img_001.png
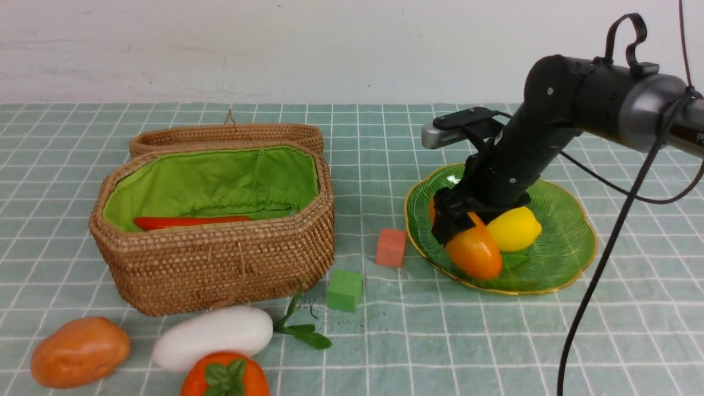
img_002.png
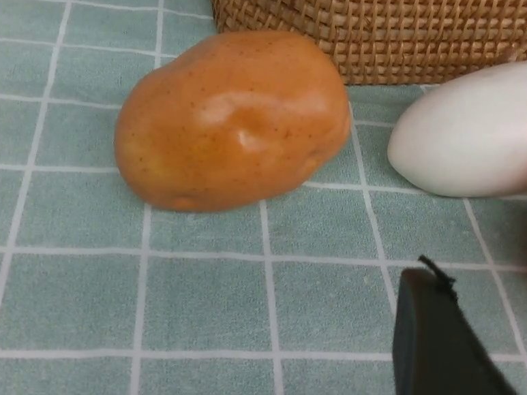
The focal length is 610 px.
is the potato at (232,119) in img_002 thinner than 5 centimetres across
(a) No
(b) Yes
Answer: a
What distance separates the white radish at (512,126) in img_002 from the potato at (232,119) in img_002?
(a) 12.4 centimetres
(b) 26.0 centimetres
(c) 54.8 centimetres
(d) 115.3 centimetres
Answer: a
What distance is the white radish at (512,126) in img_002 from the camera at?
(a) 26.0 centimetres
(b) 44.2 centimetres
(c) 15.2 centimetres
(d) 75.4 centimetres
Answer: a
